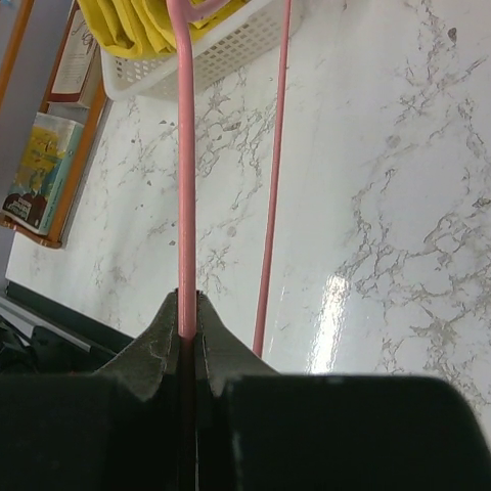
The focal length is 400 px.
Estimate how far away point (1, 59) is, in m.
0.61
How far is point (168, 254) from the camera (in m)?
0.54
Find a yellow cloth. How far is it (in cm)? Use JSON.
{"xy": [132, 30], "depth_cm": 39.6}
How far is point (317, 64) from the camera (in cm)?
44.5
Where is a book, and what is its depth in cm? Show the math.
Pixel: (37, 188)
Edges: (23, 225), (61, 117)
Apparent size = sqrt((61 - 23)**2 + (225 - 117)**2) = 114 px
Actual size ~ 19.8 cm
Distance from the camera = focal length * actual size / apparent size = 400 * 19.8 / 114 = 69.5 cm
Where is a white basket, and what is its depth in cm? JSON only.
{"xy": [251, 31], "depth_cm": 43.1}
